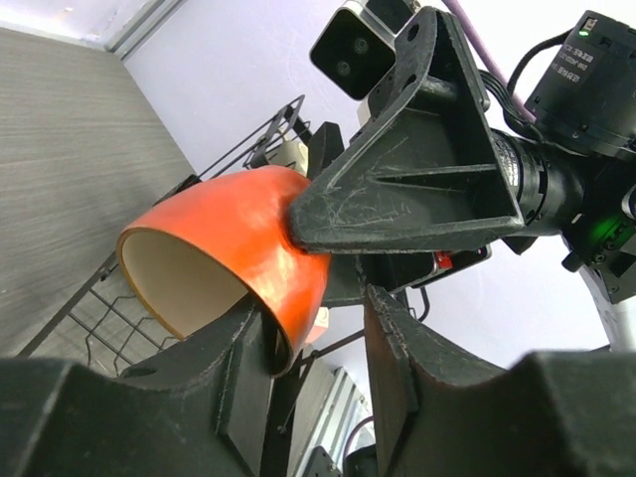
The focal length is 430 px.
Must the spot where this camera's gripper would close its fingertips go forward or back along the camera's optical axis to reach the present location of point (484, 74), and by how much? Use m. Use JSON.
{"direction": "forward", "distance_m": 0.057}

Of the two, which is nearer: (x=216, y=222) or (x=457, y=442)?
(x=457, y=442)

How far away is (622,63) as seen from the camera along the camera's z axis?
190 millimetres

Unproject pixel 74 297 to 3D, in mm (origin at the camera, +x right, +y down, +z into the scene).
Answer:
(-228, 55, 404)

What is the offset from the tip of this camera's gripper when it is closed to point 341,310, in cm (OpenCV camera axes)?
(4.4, 11.6, 65.6)

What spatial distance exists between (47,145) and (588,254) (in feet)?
1.872

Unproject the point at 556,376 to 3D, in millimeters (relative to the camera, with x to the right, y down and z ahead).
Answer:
(19, 11, 33)

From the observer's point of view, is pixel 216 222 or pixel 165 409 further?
pixel 216 222

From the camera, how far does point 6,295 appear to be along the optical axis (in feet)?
1.280

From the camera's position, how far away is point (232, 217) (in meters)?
0.113

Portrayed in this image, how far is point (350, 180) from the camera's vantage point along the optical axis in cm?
13.6

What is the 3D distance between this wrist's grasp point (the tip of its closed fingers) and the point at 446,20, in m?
0.120

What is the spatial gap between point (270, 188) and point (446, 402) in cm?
8.9

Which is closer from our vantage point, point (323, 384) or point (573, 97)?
point (573, 97)

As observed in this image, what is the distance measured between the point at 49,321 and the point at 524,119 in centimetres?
40.4

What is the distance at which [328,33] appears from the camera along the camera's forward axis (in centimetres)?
23.3

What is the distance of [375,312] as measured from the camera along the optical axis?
115 mm

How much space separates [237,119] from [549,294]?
0.619 m

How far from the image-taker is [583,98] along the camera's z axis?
0.202 m

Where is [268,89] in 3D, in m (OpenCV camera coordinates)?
(-0.085, -0.259, 0.750)

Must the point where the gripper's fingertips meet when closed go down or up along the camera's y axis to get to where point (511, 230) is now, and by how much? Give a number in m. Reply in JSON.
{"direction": "up", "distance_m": 0.022}

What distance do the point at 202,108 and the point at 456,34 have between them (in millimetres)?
690

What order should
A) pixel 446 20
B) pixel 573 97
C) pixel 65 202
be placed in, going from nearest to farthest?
pixel 446 20 < pixel 573 97 < pixel 65 202

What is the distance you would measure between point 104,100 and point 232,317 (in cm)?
67.8

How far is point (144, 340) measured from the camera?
46.2cm

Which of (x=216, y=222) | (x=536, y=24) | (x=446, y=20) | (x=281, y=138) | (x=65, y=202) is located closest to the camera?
(x=216, y=222)

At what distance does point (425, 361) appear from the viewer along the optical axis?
0.259ft
